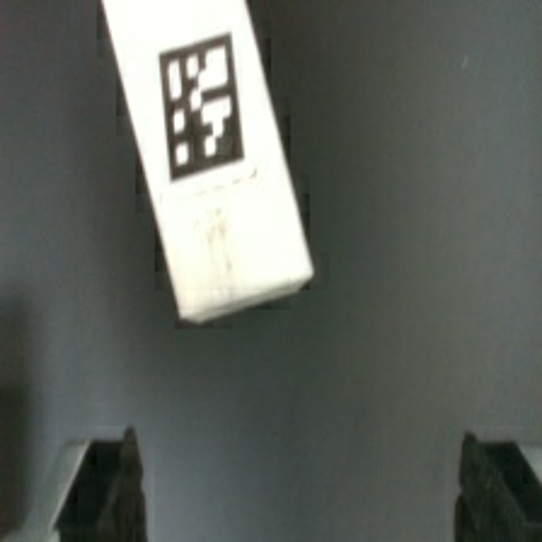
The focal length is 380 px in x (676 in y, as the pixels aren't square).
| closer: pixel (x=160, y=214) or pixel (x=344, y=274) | pixel (x=160, y=214) |
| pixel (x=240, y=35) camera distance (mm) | 104 |
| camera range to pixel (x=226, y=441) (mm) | 132 |
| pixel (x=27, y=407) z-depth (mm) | 129 |
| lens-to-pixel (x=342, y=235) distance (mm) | 139 |
